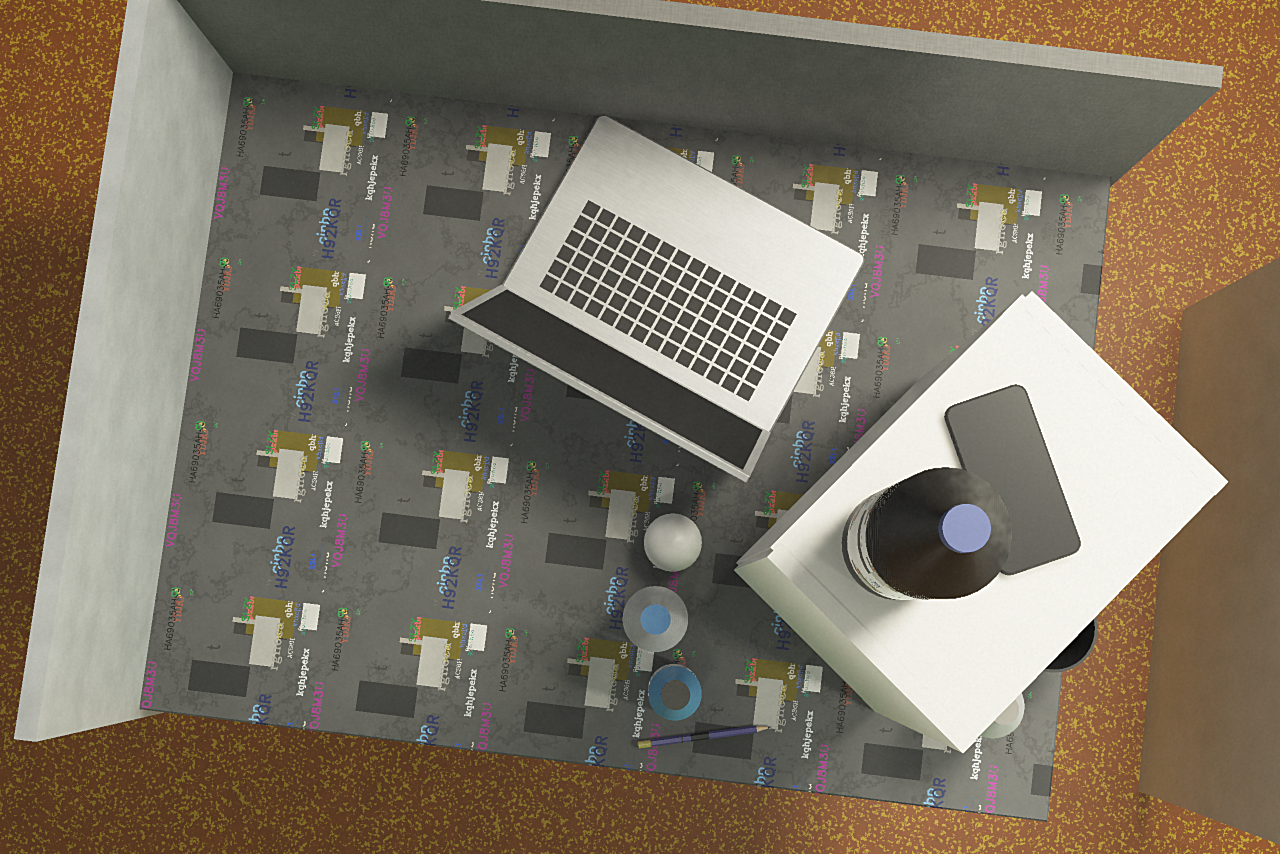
* **more distant: the laptop @ 669,296 or the point at 796,29:** the laptop @ 669,296
* **the point at 686,176 or the bottle @ 928,537 in front:** the bottle @ 928,537
* **viewer distance to the point at 583,378:** 1.8 m
* **front-most of the point at 384,6, the point at 565,250:** the point at 384,6
* **measured depth of the ball @ 672,542:** 1.9 m
